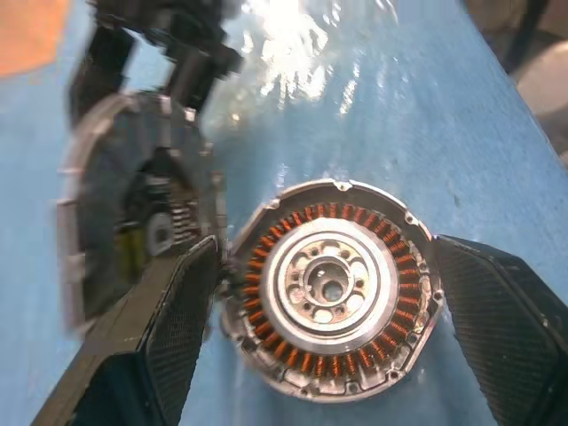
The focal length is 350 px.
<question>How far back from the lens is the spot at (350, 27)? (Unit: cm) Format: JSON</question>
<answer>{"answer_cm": 28.0}</answer>
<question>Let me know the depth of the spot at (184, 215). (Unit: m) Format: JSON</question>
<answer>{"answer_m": 0.128}</answer>
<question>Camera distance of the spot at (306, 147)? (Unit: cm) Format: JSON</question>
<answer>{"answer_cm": 24.1}</answer>
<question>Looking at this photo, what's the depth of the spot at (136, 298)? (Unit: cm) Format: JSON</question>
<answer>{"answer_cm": 6.8}</answer>
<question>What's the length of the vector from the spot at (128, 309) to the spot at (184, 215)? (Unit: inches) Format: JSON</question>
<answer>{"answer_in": 2.5}</answer>
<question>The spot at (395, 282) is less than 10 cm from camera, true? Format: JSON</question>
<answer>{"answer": false}</answer>
